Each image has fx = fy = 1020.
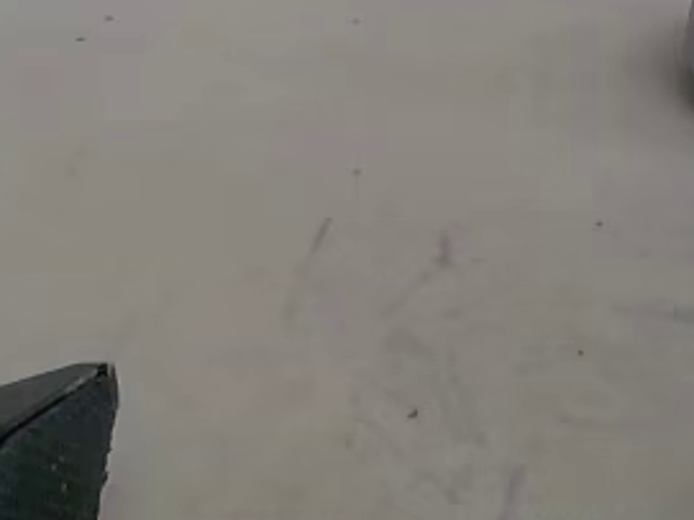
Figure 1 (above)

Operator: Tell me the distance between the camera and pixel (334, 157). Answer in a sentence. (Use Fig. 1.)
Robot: Its depth is about 0.202 metres.
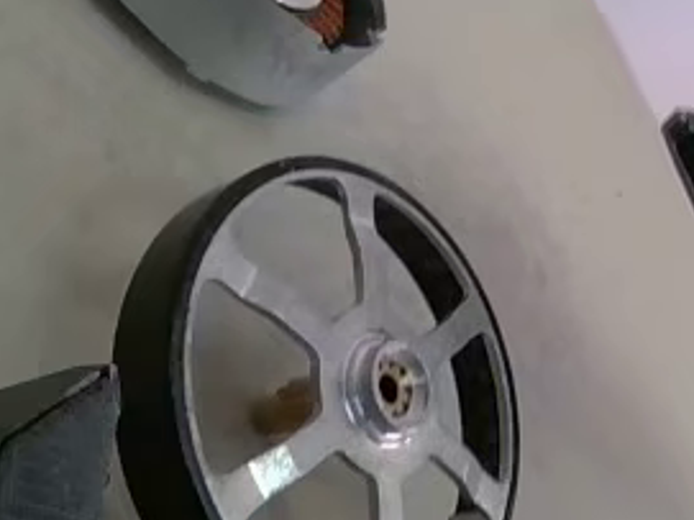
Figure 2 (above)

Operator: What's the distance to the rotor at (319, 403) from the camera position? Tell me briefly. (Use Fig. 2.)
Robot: 0.169 metres.
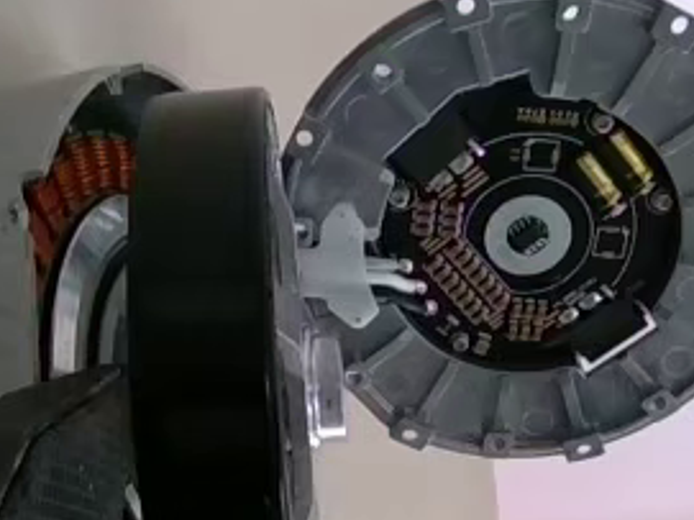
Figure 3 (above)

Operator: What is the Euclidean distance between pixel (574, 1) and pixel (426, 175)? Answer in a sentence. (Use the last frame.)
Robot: That's roughly 0.038 metres.
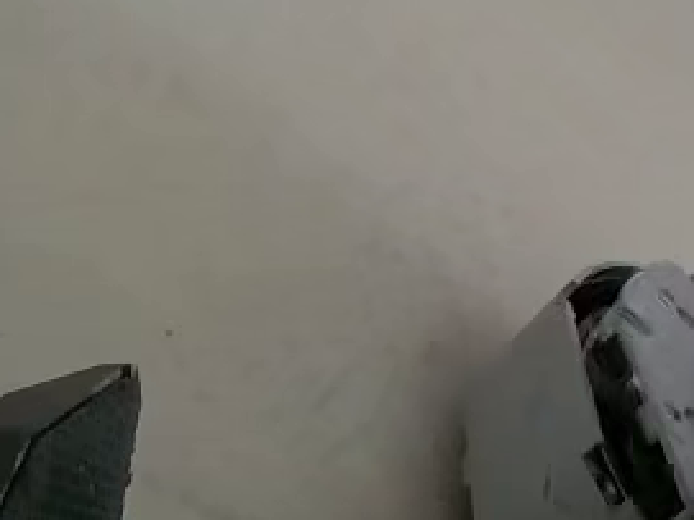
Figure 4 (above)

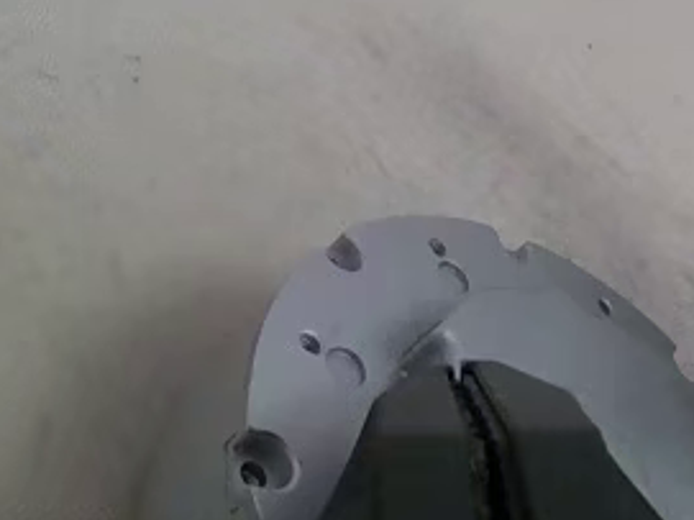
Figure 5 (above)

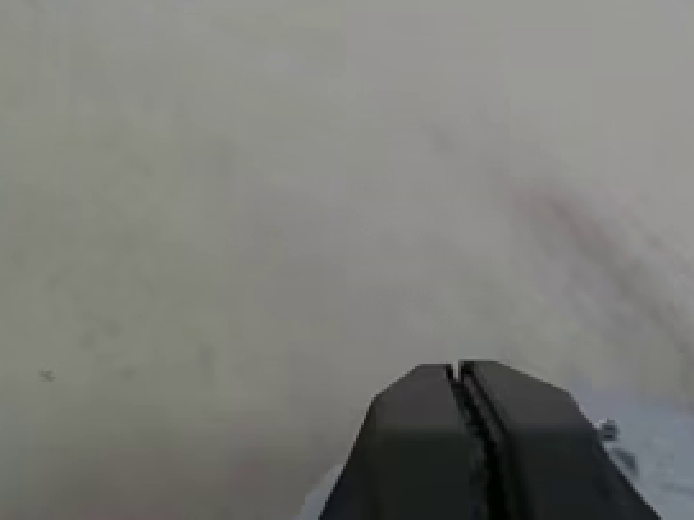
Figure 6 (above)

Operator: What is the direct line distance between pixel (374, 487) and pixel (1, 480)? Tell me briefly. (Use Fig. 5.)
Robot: About 0.062 metres apart.
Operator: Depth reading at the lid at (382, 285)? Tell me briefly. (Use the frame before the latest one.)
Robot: Depth: 0.120 metres.
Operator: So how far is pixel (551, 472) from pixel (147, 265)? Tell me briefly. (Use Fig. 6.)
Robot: Straight line: 0.099 metres.
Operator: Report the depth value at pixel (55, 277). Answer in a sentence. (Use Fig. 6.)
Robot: It's 0.145 metres away.
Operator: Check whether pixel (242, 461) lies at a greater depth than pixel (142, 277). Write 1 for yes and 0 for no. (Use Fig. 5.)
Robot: 0
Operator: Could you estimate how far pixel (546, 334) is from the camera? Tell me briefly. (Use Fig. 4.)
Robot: Maybe 0.140 metres.
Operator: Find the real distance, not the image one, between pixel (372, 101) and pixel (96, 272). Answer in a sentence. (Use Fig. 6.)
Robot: I'd say 0.107 metres.
